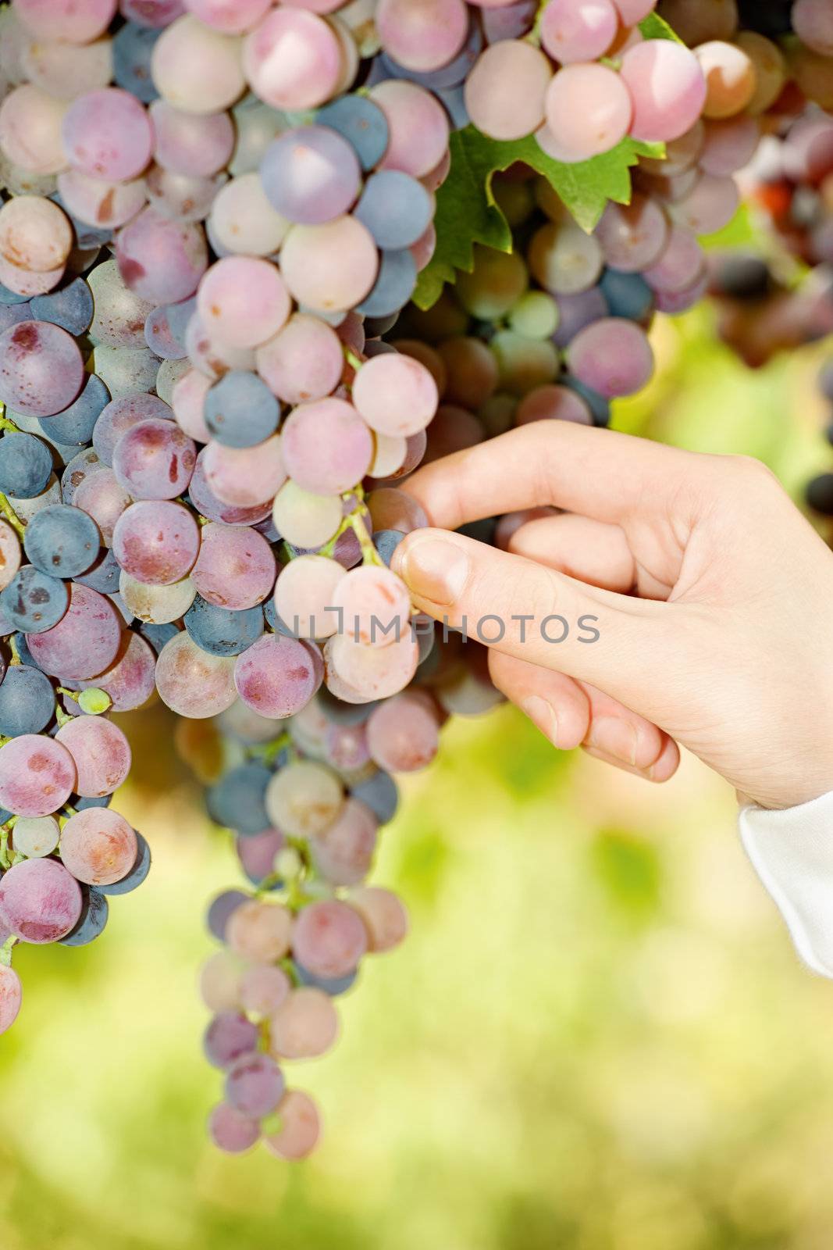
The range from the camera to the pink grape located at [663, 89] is 26 cm.
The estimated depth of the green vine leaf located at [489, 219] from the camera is 30 cm.
